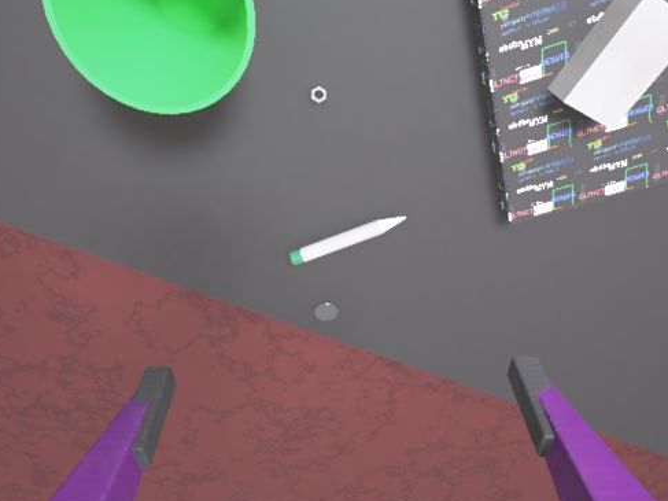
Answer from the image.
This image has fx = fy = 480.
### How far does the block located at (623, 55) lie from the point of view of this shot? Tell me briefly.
The depth of the block located at (623, 55) is 27.6 cm.

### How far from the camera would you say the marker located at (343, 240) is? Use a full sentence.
The marker located at (343, 240) lies at roughly 39.1 cm from the camera.

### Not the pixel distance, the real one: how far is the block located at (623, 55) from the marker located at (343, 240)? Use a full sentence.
The vector from the block located at (623, 55) to the marker located at (343, 240) has a length of 22.4 cm.

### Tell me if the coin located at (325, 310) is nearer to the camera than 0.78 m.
yes

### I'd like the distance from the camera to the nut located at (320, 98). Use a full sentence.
The range from the camera to the nut located at (320, 98) is 32.8 cm.

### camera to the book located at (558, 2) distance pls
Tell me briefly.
The book located at (558, 2) sits 28.1 cm from the camera.

